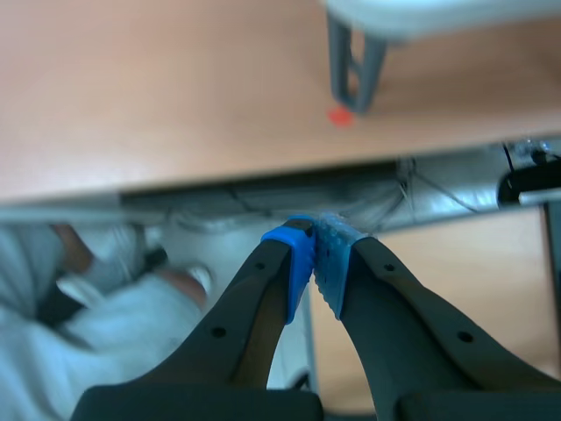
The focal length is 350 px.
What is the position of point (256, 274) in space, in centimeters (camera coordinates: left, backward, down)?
(0.7, -8.7, 1.4)

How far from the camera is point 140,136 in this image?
413 millimetres

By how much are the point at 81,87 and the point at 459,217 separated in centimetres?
47.0

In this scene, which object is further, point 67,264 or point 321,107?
point 67,264

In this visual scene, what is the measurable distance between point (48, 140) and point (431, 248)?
47.8 cm

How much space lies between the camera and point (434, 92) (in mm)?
327

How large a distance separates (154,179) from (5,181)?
0.710 feet

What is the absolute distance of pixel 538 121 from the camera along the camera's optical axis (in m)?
0.31

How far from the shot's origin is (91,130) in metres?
0.43

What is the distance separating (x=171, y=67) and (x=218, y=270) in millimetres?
791

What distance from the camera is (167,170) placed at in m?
0.40

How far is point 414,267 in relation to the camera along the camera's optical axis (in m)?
0.35

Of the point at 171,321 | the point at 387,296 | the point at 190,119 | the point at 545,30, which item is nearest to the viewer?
the point at 387,296

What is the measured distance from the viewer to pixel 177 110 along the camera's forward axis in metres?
0.40

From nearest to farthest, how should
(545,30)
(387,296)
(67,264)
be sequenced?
(387,296) < (545,30) < (67,264)

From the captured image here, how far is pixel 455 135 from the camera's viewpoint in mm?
322

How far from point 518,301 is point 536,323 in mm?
26

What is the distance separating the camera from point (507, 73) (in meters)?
0.31

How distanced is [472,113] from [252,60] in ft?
0.76

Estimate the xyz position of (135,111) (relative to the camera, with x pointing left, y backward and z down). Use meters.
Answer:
(0.179, -0.414, -0.128)

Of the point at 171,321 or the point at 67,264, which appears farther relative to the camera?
the point at 67,264

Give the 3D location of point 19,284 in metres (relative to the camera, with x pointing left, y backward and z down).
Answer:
(0.531, -0.686, 0.135)
